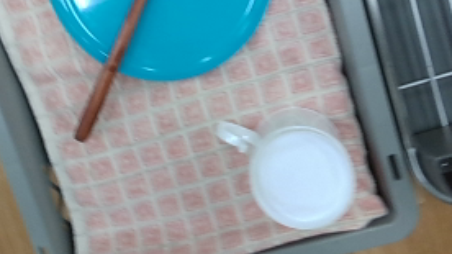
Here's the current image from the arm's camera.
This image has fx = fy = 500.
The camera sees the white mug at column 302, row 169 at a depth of 0.33 meters.
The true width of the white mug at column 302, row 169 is 0.06 meters.
